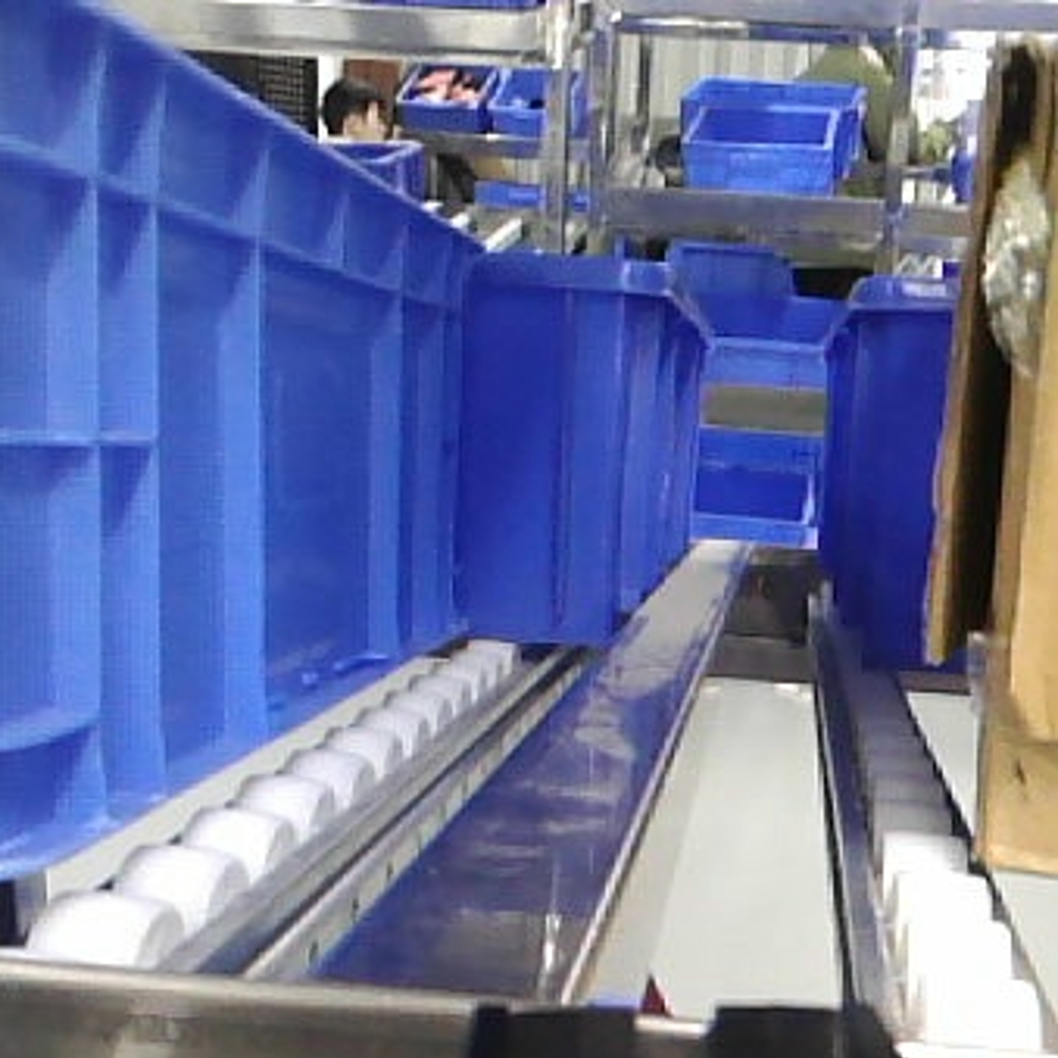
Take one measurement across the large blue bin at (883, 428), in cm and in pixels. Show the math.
Actual size ≈ 16.5 cm
Opposite edges: (863, 649), (898, 279)
Size in pixels = sqrt((898 - 863)^2 + (649 - 279)^2) = 372 px
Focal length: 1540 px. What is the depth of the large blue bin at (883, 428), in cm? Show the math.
Depth = focal length * actual size / size in pixels = 1540 * 16.5 / 372 = 68.3 cm
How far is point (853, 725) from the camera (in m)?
0.559
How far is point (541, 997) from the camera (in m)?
0.262
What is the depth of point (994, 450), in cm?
38.8
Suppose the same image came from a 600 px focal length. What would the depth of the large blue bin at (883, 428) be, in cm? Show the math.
Depth = focal length * actual size / size in pixels = 600 * 16.5 / 372 = 26.6 cm
